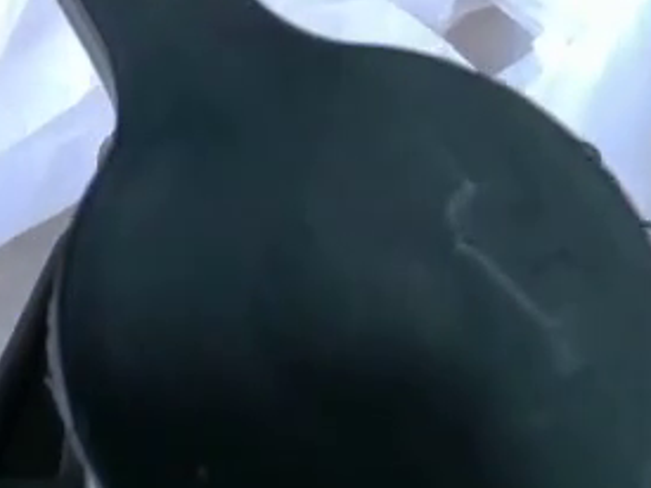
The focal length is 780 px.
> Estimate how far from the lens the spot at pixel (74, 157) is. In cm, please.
The camera is 24.4 cm from the spot at pixel (74, 157).
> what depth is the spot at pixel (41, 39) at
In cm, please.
I'd estimate 22.1 cm.
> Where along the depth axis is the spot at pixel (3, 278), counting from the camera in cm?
About 24.5 cm from the camera.
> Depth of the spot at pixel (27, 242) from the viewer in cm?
The depth is 25.0 cm.
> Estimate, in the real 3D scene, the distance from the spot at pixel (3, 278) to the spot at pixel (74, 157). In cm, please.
Just about 4.8 cm.
